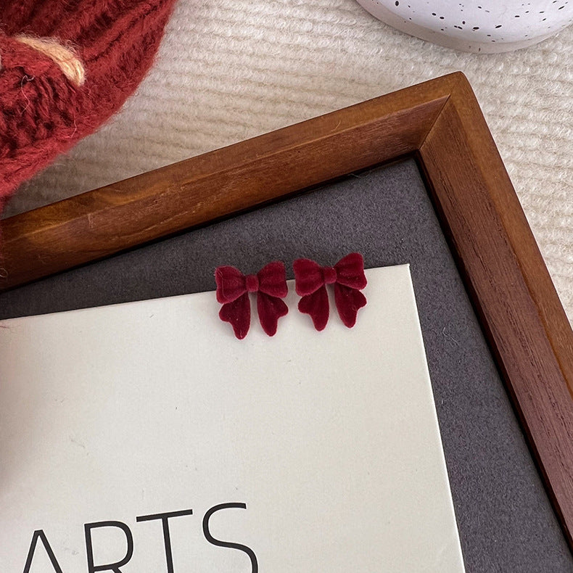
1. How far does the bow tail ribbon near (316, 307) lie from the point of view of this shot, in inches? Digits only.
9.5
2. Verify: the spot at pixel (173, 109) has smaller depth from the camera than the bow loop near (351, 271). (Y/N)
N.
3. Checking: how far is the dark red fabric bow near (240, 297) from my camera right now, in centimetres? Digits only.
24.2
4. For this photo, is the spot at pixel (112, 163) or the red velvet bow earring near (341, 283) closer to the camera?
red velvet bow earring near (341, 283)
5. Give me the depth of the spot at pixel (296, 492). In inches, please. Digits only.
9.2
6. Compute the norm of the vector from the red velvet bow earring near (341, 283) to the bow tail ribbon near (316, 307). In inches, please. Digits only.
0.3
